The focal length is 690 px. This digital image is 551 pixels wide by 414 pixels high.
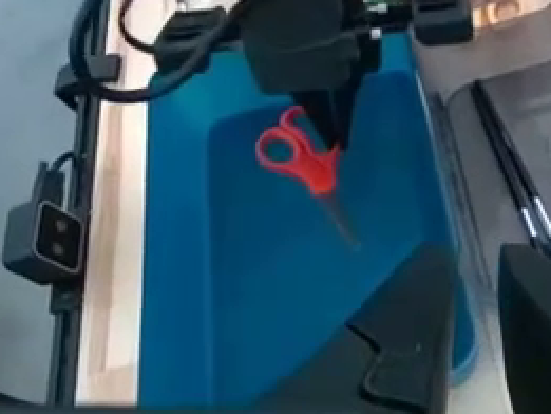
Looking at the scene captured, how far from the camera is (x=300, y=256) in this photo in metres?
0.473

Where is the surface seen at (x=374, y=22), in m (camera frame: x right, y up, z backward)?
(0.057, 0.106, -0.383)

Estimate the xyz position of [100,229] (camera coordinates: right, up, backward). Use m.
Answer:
(-0.126, -0.015, -0.549)

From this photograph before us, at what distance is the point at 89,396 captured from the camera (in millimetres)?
490

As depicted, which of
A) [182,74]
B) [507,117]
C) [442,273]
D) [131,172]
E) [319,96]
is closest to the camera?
[442,273]

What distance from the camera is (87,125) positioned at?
0.601 meters

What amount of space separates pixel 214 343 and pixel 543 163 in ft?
0.804

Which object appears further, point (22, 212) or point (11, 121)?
point (11, 121)

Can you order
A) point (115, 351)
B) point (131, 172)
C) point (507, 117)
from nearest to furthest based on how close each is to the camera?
point (507, 117)
point (115, 351)
point (131, 172)

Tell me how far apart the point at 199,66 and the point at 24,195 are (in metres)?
1.597

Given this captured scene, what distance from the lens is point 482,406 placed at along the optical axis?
0.383m

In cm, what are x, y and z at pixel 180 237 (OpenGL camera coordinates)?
(-6.1, -2.0, -48.4)

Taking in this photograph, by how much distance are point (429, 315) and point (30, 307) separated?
5.607 ft

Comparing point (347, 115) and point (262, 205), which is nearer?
point (347, 115)

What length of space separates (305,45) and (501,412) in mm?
229

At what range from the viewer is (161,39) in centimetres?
40.3

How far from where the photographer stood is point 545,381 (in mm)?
77

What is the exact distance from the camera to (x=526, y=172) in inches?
16.71

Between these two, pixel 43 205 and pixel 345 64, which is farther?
pixel 43 205

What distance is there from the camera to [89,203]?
562 millimetres

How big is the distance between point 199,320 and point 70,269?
0.108m

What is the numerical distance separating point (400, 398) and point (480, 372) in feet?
1.173

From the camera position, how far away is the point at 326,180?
0.444m
